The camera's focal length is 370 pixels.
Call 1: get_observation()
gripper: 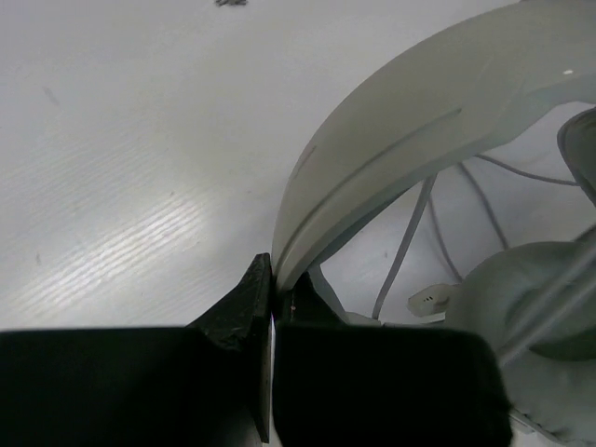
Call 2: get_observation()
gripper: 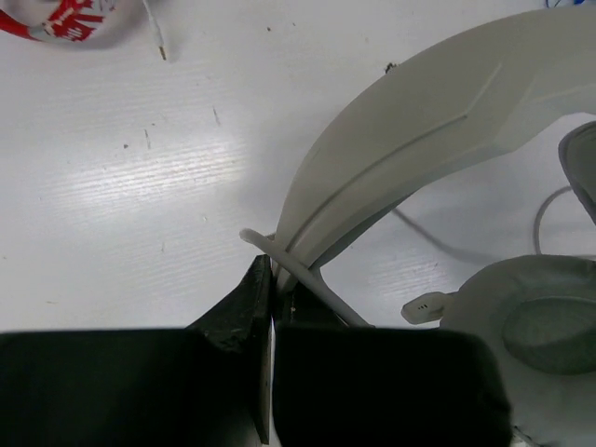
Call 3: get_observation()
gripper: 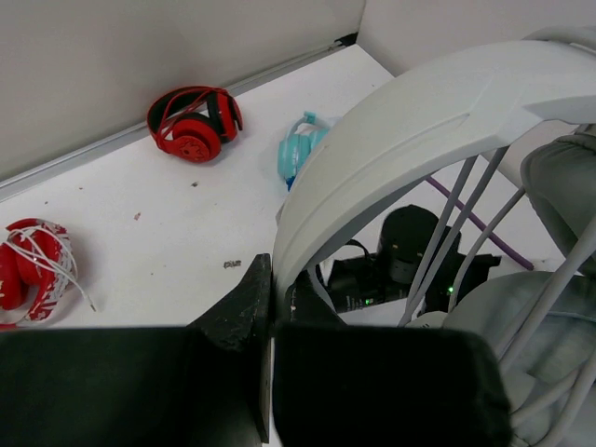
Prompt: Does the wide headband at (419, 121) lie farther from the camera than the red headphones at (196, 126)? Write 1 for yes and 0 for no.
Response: 0

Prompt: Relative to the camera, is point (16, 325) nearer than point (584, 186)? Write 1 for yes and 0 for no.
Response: 0

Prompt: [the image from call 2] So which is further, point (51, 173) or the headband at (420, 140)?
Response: Point (51, 173).

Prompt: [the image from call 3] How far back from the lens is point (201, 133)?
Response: Roughly 0.615 m.

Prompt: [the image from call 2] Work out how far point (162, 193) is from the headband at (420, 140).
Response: Roughly 0.296 m.

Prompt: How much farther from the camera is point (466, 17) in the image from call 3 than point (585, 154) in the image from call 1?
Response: 0.539 m.

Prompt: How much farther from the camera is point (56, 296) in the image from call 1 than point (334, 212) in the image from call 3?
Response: 0.204 m.

